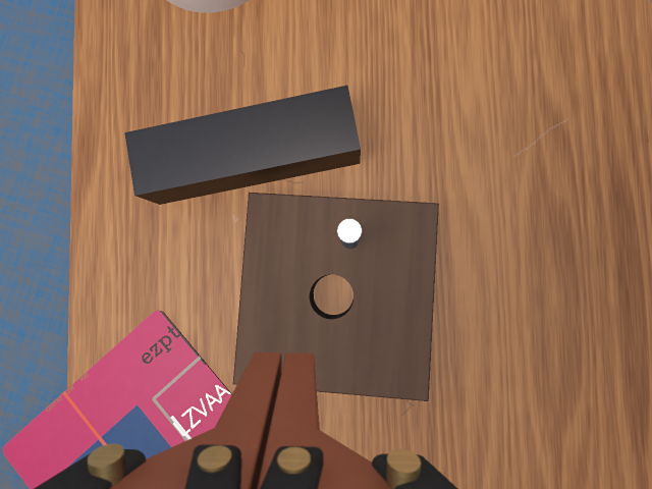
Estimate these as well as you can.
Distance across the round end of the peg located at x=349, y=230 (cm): 0.7
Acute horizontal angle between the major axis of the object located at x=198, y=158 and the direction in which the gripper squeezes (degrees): 12
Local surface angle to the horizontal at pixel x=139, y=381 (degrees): 0
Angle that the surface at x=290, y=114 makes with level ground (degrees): 0
